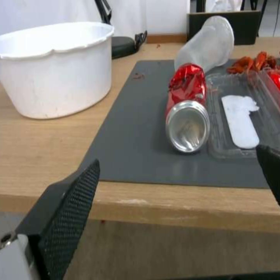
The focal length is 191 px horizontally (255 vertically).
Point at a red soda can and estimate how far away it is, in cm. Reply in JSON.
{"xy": [187, 108], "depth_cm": 22.4}
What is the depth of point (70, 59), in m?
0.298
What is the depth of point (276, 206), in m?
0.188
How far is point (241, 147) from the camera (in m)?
0.248
